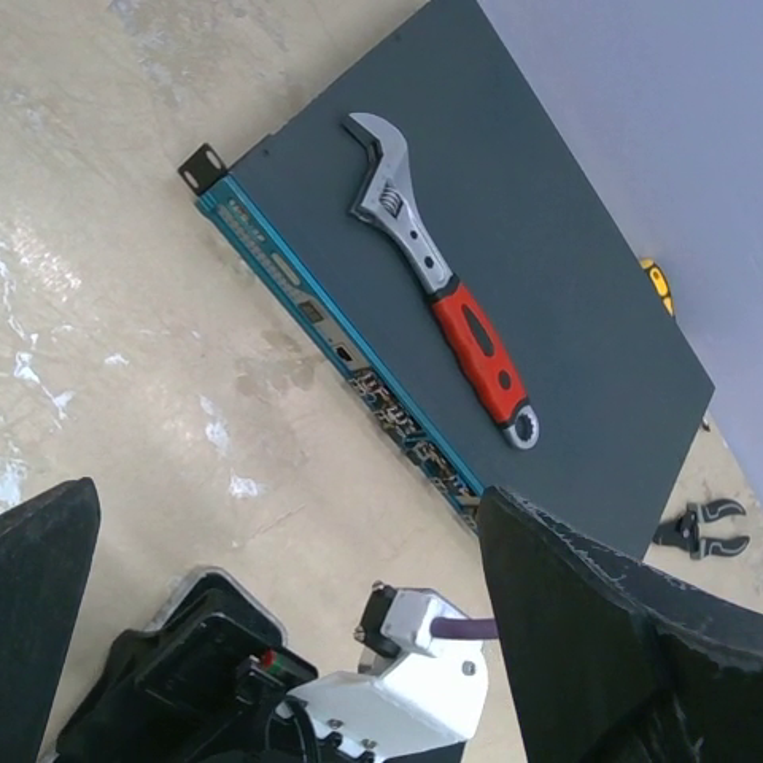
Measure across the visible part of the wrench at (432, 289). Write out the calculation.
Real size: about 24.0 cm
Opposite edges: (349, 116), (505, 438)
Size in pixels = sqrt((505 - 349)^2 + (438 - 116)^2) = 358 px
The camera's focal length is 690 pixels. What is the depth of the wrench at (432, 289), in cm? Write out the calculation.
Distance from the camera = focal length * real size / size in pixels = 690 * 24.0 / 358 = 46.3 cm
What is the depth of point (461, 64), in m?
0.51
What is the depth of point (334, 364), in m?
0.46
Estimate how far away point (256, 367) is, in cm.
43.2
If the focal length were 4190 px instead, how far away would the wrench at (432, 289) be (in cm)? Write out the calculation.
Distance from the camera = focal length * real size / size in pixels = 4190 * 24.0 / 358 = 280.9 cm
